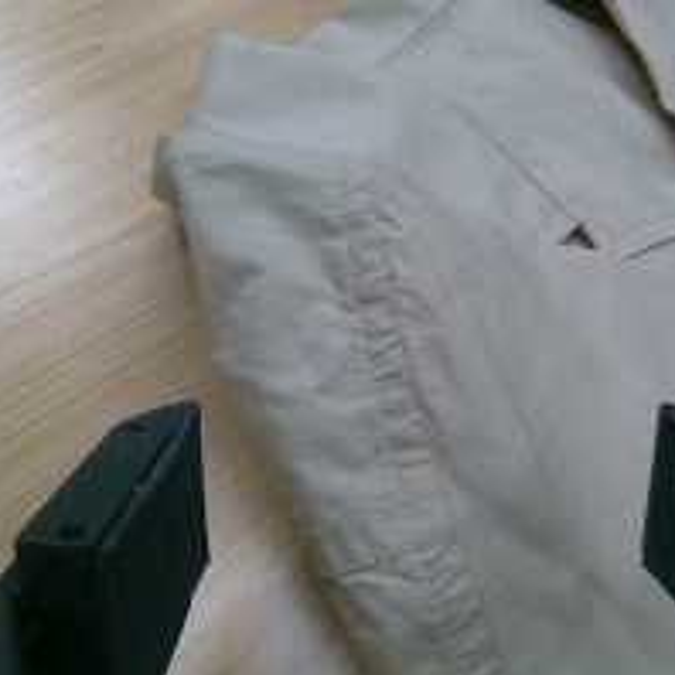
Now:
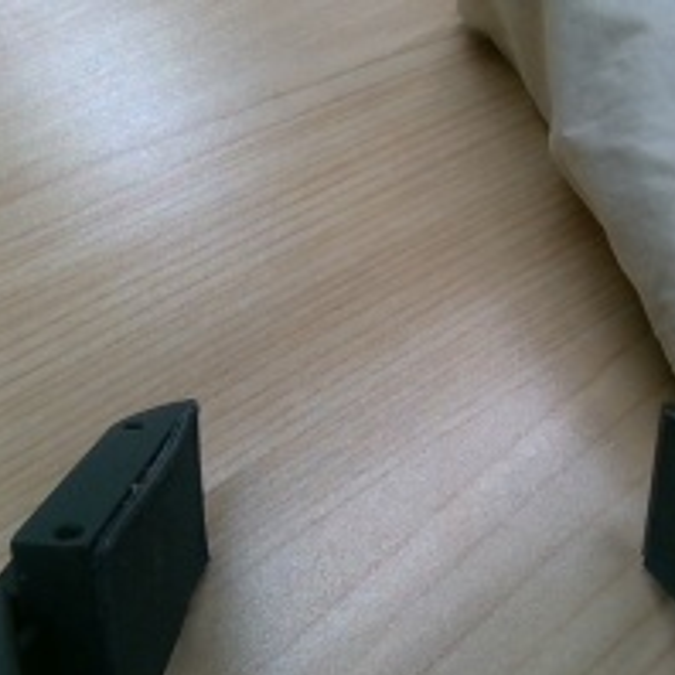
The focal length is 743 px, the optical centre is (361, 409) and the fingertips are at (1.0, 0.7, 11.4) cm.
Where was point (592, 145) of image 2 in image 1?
[230, 372]
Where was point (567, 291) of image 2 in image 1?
[252, 480]
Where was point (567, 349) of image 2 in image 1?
[261, 530]
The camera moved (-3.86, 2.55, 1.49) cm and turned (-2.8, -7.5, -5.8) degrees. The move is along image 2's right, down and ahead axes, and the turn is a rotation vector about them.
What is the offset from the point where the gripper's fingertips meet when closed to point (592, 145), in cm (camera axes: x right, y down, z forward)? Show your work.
In image 1: (230, 372)
Lens distortion: small
With the camera's turn undone = (230, 372) rotated by (2.8, 7.5, 5.8) degrees = (334, 328)
Parallax in x = 334 - 592 = -258 px
Pixels from centre = 334 - 361 = -27 px
Depth = (focal length × move right - pixels from centre × move ahead) / parallax = (743 × (-3.86) - (-27) × 1.49) / (-258) = (-2867.98 - (-40.23)) / (-258) = -2827.75 / (-258) = 11.0 cm
Right of the camera = (x - centre x) × depth / focal length = (592 - 361) × 11.0 / 743 = 3.4 cm
Down from the camera = (y - centre y) × depth / focal length = (145 - 409) × 11.0 / 743 = -3.9 cm
Offset = (right, down, depth) - fingertips = (3.4, -3.9, 11.0) - (1.0, 0.7, 11.4) = (2.4, -4.6, -0.4) cm
Is that point where the fingertips would close? no
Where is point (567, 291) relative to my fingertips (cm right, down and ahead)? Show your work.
In image 1: (252, 480)
Lens distortion: small
With the camera's turn undone = (252, 480) rotated by (2.8, 7.5, 5.8) degrees = (345, 437)
Parallax in x = 345 - 567 = -222 px
Pixels from centre = 345 - 361 = -16 px
Depth = (focal length × move right - pixels from centre × move ahead) / parallax = (743 × (-3.86) - (-16) × 1.49) / (-222) = (-2867.98 - (-23.84)) / (-222) = -2844.14 / (-222) = 12.8 cm
Right of the camera = (x - centre x) × depth / focal length = (567 - 361) × 12.8 / 743 = 3.5 cm
Down from the camera = (y - centre y) × depth / focal length = (291 - 409) × 12.8 / 743 = -2.0 cm
Offset = (right, down, depth) - fingertips = (3.5, -2.0, 12.8) - (1.0, 0.7, 11.4) = (2.5, -2.7, 1.4) cm
Is that point where the fingertips would close? no
